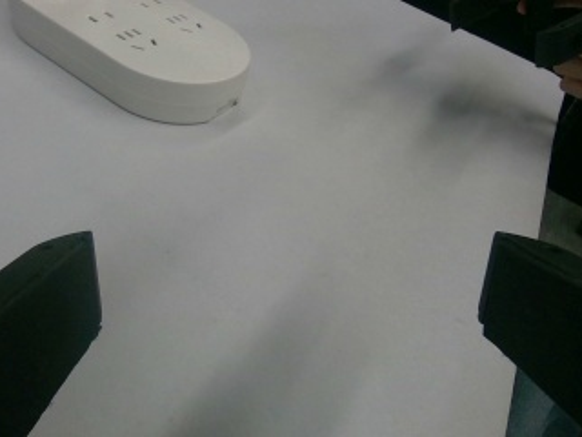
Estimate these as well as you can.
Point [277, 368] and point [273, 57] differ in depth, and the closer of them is point [277, 368].
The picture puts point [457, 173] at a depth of 302 mm.
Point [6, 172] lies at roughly 180 mm from the camera.
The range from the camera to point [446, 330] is 206 mm.
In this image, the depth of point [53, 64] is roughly 240 mm.
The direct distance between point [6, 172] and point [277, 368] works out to 159 mm.
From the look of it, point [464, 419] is 178 mm from the camera.
